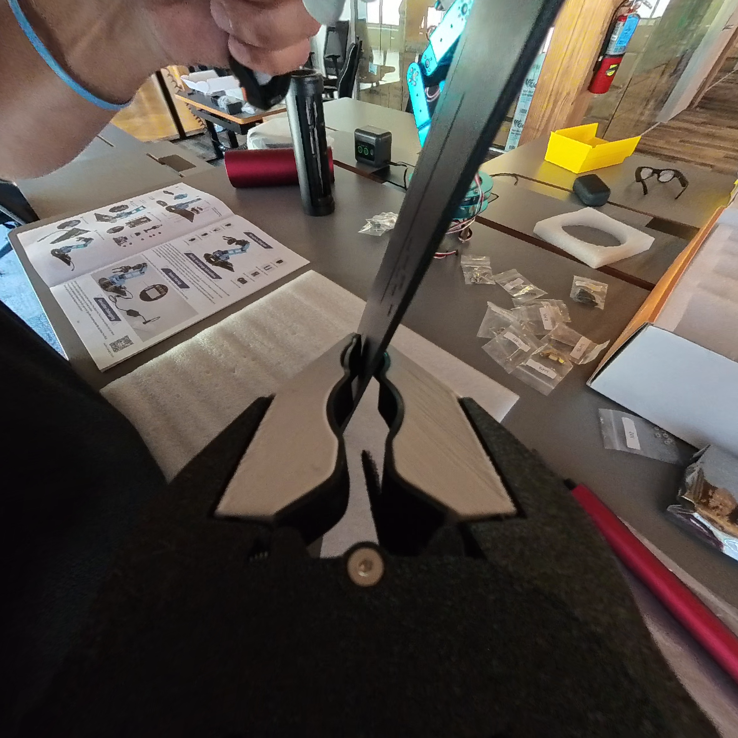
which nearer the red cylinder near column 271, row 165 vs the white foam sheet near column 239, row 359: The white foam sheet.
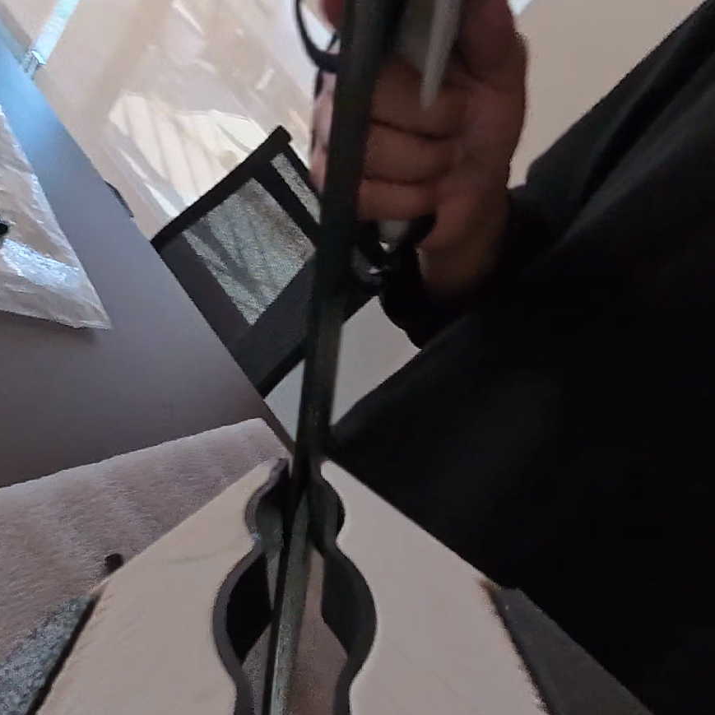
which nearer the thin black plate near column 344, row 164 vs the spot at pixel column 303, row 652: The thin black plate near column 344, row 164.
